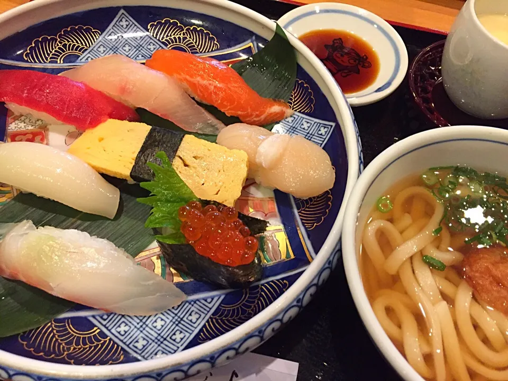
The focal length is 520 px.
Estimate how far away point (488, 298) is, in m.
0.207
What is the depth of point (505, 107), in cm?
27.5
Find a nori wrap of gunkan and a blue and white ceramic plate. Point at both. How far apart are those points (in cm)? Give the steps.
Nori wrap of gunkan: at (224, 251), depth: about 22.4 cm
Blue and white ceramic plate: at (362, 30), depth: about 35.7 cm
Offset across the image: about 16.0 cm
Depth offset = 35.7 - 22.4 = 13.3 cm
Straight-line distance = sqrt(offset across the image^2 + depth offset^2) = sqrt(16.0^2 + 13.3^2) = 20.8 cm
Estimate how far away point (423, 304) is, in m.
0.208
